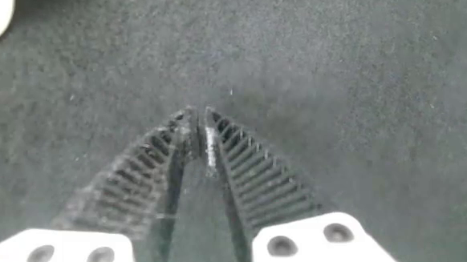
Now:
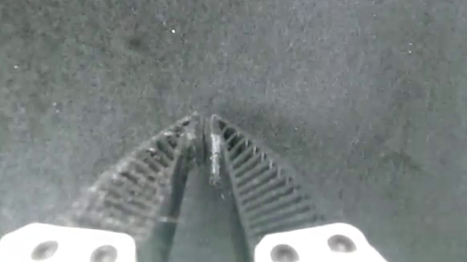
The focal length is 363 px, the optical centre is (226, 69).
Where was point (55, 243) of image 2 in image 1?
on the gripper
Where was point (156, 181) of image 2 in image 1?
moved
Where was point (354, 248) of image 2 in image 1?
on the gripper
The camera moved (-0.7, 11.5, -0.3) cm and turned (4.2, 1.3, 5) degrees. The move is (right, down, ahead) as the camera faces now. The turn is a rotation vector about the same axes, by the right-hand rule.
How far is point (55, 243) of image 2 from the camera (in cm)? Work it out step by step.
Same point in image 1: it moves with the camera, so can't triangulate
Estimated depth ≈ 7.8 cm
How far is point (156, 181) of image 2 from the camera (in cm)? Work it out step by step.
Same point in image 1: it moved, so can't triangulate
Estimated depth ≈ 9.8 cm
